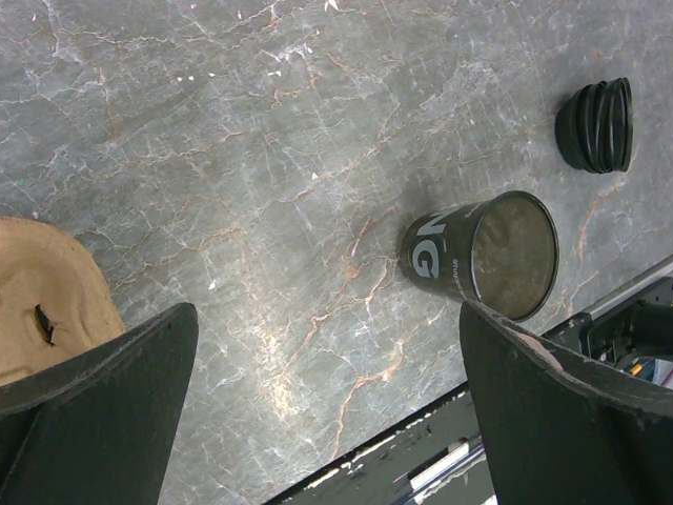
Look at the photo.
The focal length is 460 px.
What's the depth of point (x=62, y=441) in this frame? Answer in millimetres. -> Depth: 73 mm.
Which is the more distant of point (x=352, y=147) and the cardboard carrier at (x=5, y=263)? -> It's point (x=352, y=147).
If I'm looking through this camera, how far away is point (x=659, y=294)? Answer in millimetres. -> Estimated at 570 mm.
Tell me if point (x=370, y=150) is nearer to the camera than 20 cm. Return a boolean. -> False
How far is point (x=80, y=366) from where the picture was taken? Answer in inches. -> About 3.6 in from the camera.
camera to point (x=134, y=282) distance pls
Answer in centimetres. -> I'd say 27.3 cm.
